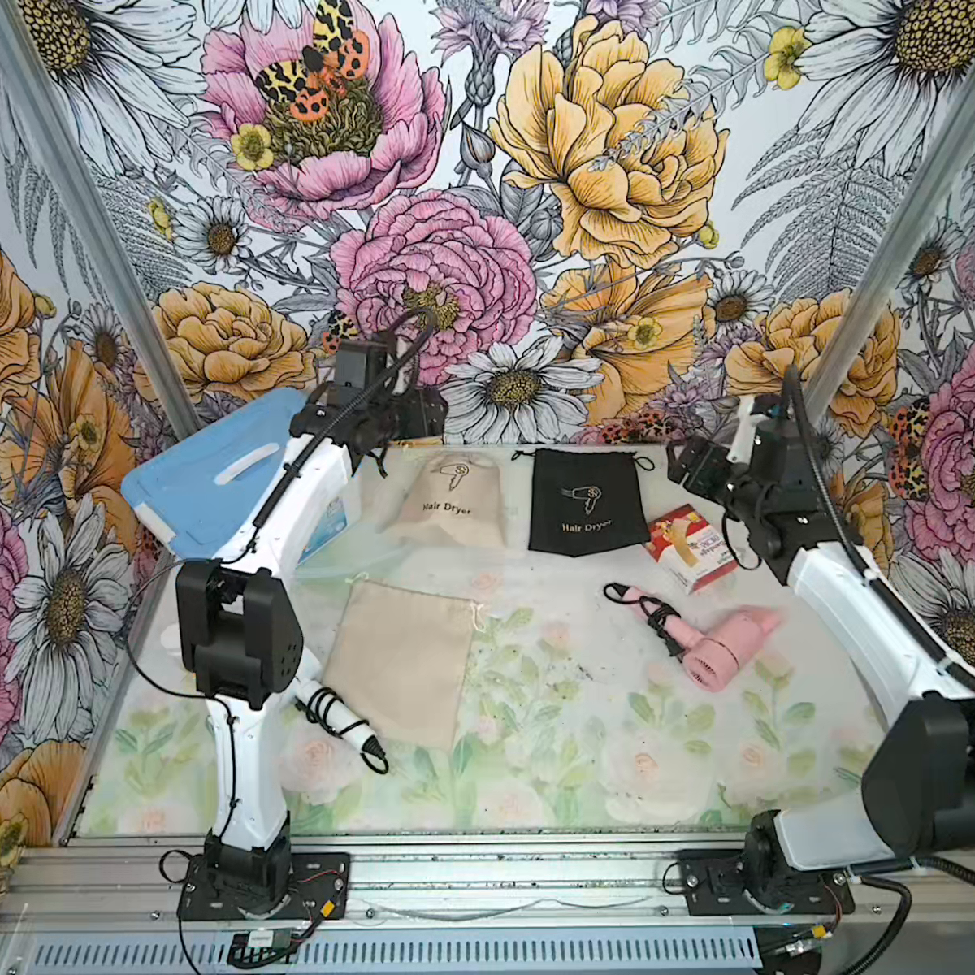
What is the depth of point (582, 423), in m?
1.243
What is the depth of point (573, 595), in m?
1.022
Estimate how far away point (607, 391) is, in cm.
118.2
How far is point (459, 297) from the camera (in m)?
1.036
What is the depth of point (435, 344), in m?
1.103
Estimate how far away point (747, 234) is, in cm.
95.4
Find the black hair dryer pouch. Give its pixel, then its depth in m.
(587, 499), 1.156 m
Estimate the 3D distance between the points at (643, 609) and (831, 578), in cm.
42.6
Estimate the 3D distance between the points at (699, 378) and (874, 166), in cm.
40.0
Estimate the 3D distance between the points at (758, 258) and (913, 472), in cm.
40.5
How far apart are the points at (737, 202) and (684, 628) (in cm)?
64.4
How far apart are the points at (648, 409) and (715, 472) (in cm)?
47.7
